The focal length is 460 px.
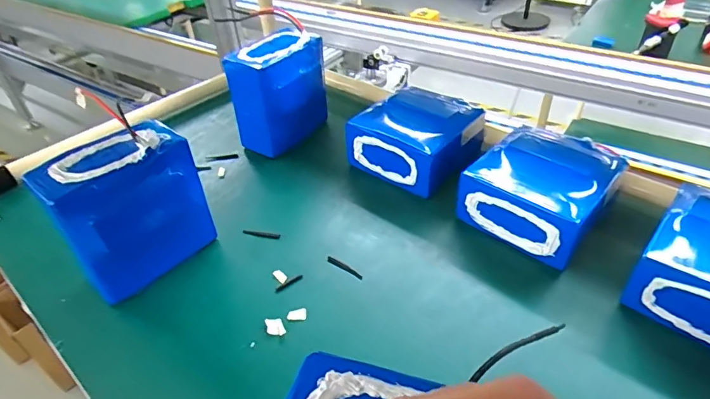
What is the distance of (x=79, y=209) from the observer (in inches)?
16.84

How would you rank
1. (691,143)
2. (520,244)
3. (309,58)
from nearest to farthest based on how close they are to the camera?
(520,244)
(309,58)
(691,143)

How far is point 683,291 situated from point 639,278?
3.6 centimetres

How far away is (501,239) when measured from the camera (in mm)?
552

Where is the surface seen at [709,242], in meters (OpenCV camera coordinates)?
(0.328, 0.040, 0.425)

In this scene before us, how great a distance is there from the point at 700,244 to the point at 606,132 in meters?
1.73

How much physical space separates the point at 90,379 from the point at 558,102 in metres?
2.04

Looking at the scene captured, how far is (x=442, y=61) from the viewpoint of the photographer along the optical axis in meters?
1.44

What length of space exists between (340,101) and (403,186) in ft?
0.71

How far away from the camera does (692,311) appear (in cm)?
42.1

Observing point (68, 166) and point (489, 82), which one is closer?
point (68, 166)

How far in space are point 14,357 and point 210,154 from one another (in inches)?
54.90

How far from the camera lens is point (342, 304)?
19.32 inches

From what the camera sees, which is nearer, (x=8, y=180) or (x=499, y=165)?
(x=499, y=165)

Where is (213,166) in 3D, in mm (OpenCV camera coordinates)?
(-216, -50, 705)

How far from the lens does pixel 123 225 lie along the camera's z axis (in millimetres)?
472

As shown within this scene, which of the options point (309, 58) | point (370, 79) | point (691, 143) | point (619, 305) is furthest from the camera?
point (691, 143)

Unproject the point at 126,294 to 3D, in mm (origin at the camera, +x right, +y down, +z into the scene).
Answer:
(-261, 108, 527)

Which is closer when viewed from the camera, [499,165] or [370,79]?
[499,165]

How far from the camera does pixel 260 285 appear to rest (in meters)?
0.52

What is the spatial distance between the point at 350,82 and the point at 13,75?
90.73 inches

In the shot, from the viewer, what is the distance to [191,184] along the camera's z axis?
50.7 cm

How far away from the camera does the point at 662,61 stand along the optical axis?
116.1cm
